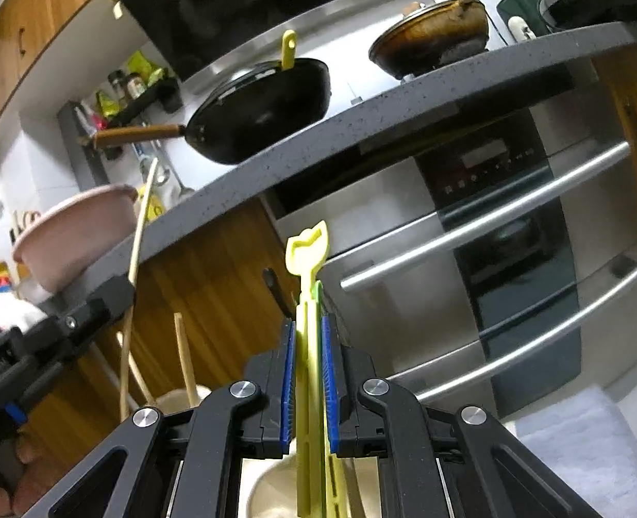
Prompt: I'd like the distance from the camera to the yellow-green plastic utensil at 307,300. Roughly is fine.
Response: 134 mm

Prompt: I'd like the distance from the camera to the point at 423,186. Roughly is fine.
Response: 382 mm

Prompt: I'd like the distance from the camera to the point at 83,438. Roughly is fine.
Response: 396 mm

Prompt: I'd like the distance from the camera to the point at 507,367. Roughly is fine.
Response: 390 mm

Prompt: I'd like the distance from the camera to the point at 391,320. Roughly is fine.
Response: 435 mm

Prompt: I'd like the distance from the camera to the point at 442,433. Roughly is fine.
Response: 68 mm

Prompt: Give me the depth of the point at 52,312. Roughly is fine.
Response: 452 mm

